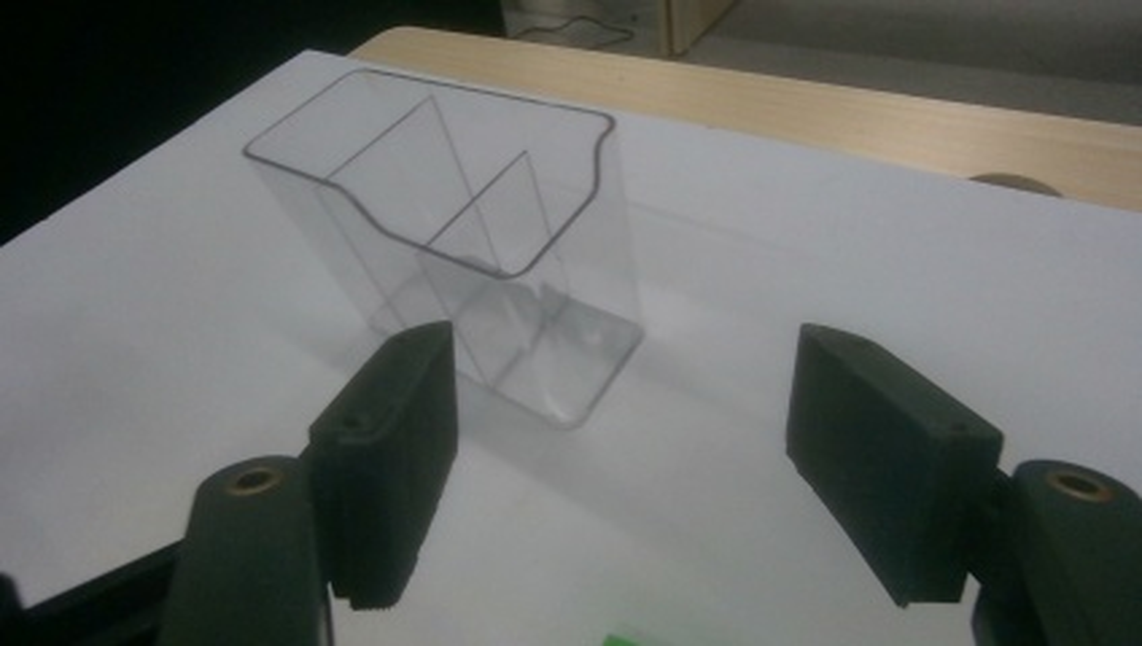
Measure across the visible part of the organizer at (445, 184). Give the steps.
Actual size ~ 15.1 cm
Edge pixels: (288, 113), (637, 299)
Size in pixels = sqrt((637 - 288)**2 + (299 - 113)**2) = 395 px
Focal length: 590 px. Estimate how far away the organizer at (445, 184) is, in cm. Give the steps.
Distance = focal length * actual size / size in pixels = 590 * 15.1 / 395 = 22.6 cm
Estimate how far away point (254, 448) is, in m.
0.252
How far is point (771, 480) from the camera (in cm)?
20.1
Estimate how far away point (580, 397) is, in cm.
22.4
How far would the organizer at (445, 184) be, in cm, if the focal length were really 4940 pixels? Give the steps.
Distance = focal length * actual size / size in pixels = 4940 * 15.1 / 395 = 188.8 cm
